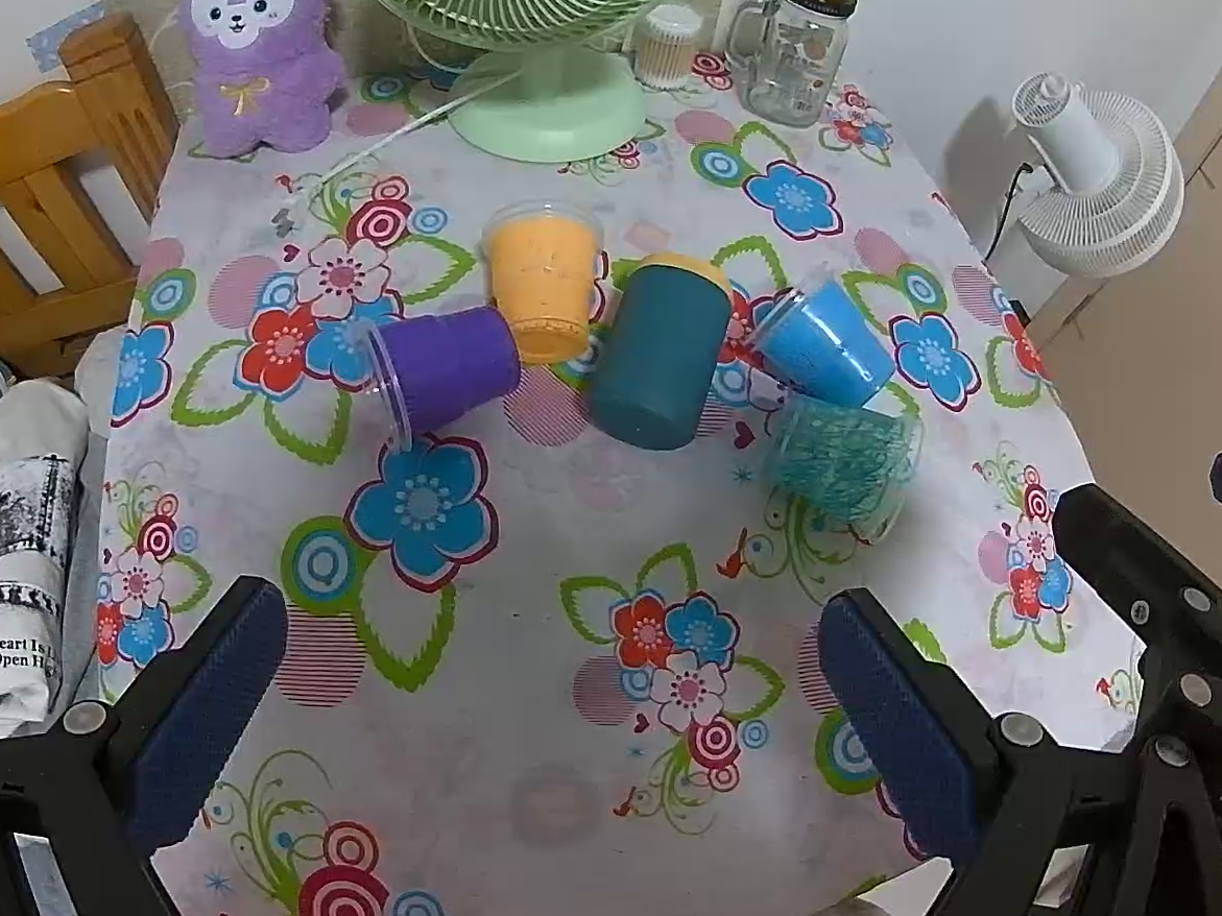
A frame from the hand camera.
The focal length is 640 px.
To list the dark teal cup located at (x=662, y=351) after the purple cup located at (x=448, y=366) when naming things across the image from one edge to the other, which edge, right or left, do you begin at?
left

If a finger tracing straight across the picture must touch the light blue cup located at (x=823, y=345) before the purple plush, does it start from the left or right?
right

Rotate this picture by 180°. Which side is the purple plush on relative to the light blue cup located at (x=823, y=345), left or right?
right

